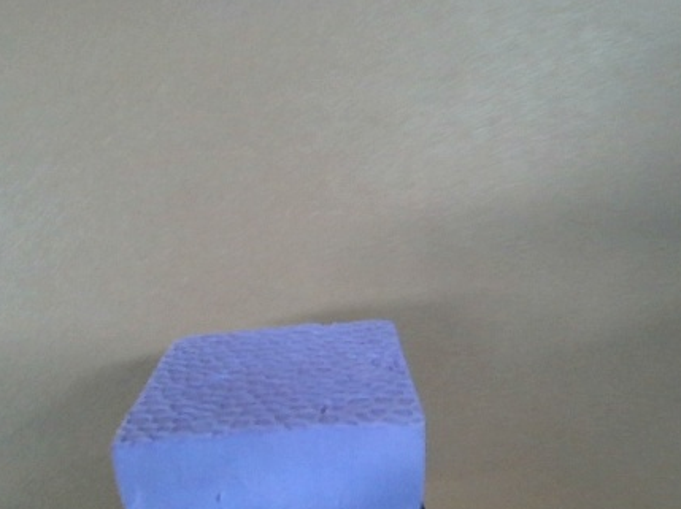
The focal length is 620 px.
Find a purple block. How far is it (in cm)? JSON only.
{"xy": [269, 443], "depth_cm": 11.5}
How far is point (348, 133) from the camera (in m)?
0.214
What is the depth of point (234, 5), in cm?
20.6
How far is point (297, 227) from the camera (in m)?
0.216
